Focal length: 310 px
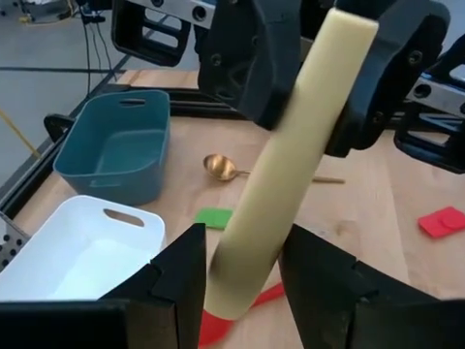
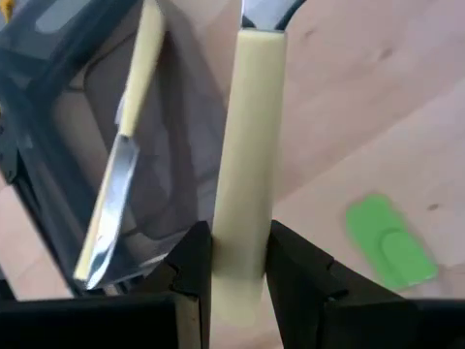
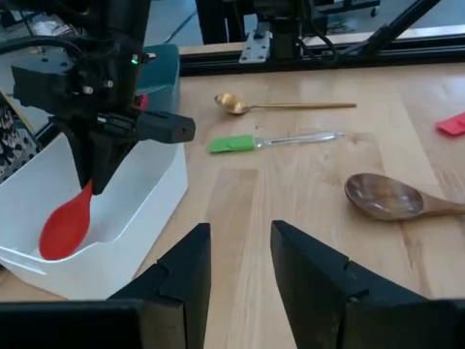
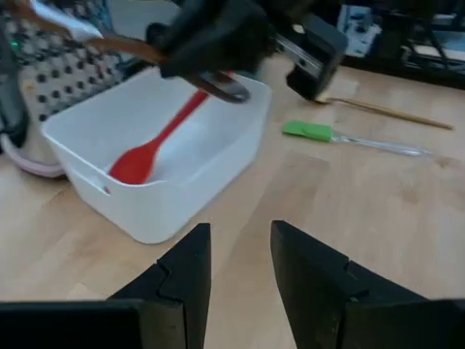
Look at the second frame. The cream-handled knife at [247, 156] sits 9cm from the camera.
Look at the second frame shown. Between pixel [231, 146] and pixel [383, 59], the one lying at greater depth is pixel [383, 59].
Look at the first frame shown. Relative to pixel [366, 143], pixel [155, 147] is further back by 39cm.
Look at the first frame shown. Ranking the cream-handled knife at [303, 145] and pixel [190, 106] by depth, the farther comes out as pixel [190, 106].
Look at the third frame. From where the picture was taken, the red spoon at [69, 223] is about 29cm away.
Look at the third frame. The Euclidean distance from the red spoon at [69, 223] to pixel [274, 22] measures 48cm.
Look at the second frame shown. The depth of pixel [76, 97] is 30cm.
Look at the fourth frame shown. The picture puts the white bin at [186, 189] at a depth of 26cm.
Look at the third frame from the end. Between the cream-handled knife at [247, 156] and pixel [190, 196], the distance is 18cm.
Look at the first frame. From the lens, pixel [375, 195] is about 44cm away.
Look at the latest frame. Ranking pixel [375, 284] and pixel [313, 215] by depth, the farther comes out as pixel [313, 215].
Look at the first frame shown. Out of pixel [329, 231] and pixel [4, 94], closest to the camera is pixel [329, 231].
